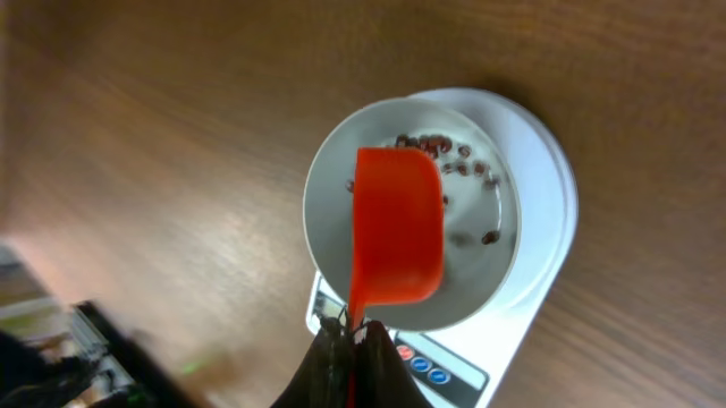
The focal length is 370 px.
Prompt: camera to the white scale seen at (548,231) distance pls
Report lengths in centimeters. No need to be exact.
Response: Depth: 20 cm.

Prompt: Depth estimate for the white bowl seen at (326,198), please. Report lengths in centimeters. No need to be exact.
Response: 23 cm or so.

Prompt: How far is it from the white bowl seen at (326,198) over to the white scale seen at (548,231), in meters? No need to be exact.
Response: 0.13 m

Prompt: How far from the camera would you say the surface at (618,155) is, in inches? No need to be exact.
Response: Depth: 8 in.

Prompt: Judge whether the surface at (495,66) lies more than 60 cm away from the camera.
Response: no

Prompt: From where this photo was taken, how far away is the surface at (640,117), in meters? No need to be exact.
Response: Roughly 0.20 m from the viewpoint.

